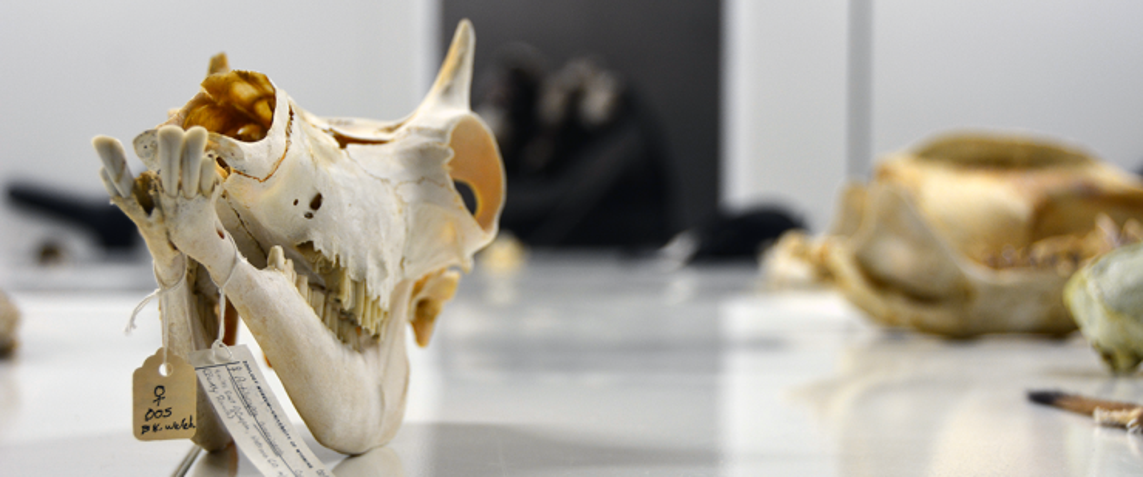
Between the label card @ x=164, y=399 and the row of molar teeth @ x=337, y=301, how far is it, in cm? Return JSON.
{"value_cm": 7}

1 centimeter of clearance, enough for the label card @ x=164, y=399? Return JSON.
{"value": false}

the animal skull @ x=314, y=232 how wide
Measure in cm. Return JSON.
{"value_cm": 15}

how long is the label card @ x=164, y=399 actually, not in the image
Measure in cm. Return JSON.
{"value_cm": 3}

